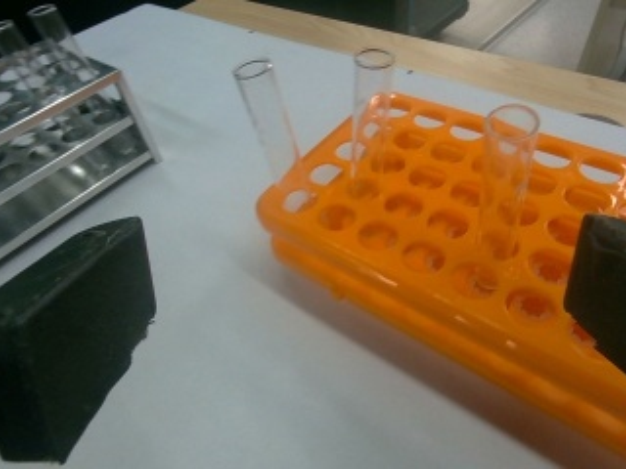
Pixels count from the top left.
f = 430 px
Checking: how far is point <607, 442> from the rack at <462, 256>? No need to be exact. Tell me briefly.
The distance is about 0.08 m.

Find the depth of the rack at <462, 256>. No need to be exact. Tell me briefly.
Maybe 0.17 m.

In terms of distance from the camera, by what margin does point <188, 24> exceed point <460, 51>? No need to be exact. Tell me briefly.
Estimated 0.07 m.

